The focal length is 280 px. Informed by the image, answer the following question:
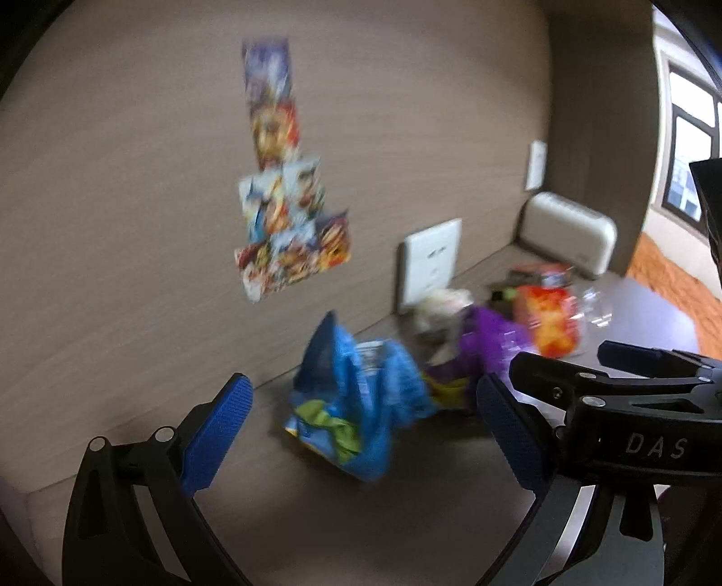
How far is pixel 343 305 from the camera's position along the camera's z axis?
0.784 feet

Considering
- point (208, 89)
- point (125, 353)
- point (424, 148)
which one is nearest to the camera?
point (208, 89)

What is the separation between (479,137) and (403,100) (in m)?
0.13

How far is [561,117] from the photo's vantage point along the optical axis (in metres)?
0.33

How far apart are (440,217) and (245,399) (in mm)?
247

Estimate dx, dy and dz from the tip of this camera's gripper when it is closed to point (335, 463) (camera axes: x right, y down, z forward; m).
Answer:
(-0.014, 0.057, 0.008)

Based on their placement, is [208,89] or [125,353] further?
[125,353]

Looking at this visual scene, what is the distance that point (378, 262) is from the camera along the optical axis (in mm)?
242

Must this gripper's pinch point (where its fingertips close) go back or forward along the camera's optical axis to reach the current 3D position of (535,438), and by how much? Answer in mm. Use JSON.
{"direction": "back", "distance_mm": 69}

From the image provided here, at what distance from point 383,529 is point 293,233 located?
0.20m

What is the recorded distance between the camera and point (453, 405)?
6.91 inches

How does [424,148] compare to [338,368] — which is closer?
[338,368]

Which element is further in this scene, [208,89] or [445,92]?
[445,92]

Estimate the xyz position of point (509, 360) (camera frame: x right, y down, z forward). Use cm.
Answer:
(9.6, 3.8, 16.0)

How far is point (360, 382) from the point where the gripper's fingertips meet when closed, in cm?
1.5

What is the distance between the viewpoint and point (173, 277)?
0.13 m

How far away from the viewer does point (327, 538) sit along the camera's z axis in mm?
121

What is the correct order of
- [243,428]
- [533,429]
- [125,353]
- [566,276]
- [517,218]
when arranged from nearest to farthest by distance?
[533,429], [125,353], [243,428], [566,276], [517,218]

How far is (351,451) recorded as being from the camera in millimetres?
136

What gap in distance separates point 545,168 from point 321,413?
55.0 cm

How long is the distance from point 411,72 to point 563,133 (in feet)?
1.34

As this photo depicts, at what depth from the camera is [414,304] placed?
0.29m

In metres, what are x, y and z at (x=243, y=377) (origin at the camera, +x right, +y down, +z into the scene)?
(-0.046, 0.030, 0.100)

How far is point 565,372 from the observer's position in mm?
85

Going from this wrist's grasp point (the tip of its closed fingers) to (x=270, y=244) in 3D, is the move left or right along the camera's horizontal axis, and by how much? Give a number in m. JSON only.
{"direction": "left", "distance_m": 0.058}

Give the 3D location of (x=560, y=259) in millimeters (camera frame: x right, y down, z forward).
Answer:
(334, -70, 377)

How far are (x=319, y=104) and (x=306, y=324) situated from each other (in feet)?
0.54
